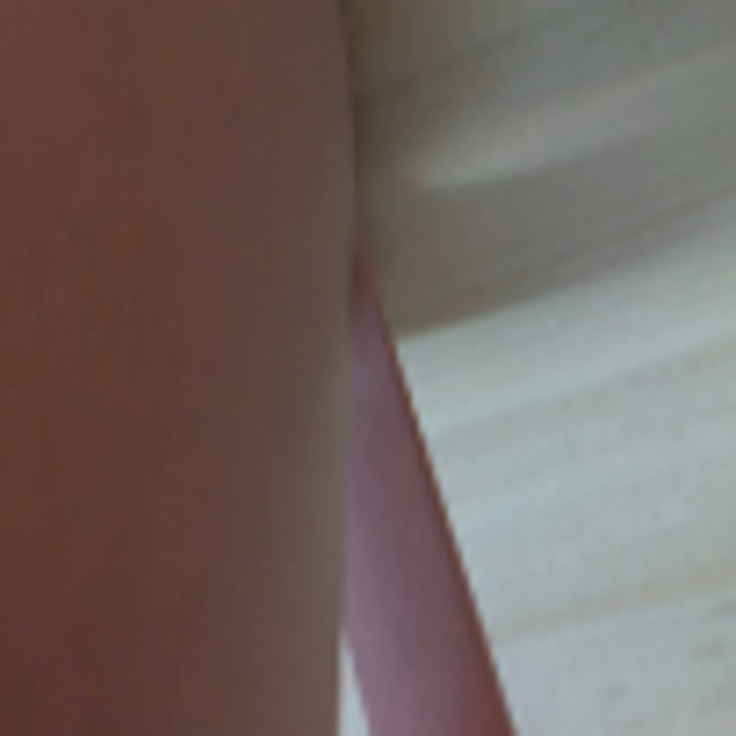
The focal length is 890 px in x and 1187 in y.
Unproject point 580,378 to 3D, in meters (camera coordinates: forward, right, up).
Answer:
(0.140, 0.034, -0.001)

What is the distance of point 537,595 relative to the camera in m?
0.157

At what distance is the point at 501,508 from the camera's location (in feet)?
0.491

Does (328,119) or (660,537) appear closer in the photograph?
(328,119)

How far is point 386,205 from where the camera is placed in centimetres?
12.8

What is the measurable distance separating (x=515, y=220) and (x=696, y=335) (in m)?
0.033

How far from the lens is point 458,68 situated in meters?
0.121

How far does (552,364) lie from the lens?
13.9 cm

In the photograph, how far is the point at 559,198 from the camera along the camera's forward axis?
12.8cm

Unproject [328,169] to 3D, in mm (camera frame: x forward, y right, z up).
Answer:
(93, -4, 15)

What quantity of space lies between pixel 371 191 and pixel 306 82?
0.128 ft

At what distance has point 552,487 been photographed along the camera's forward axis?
14.8 cm

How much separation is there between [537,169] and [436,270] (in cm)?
1.8

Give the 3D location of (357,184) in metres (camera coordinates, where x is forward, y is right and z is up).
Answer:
(0.127, -0.002, 0.020)

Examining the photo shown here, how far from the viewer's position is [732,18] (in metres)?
0.118

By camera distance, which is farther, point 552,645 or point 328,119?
point 552,645

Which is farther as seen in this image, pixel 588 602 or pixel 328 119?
pixel 588 602

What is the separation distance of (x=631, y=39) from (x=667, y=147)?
0.013 meters

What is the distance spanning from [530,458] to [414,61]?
0.174ft

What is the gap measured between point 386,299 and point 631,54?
0.043 metres

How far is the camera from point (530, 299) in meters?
0.134
